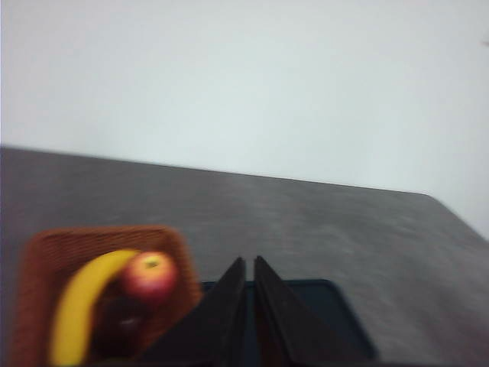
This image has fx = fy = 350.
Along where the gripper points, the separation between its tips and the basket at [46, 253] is 274 mm.
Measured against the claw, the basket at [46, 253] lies left.
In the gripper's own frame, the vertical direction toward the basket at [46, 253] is down.
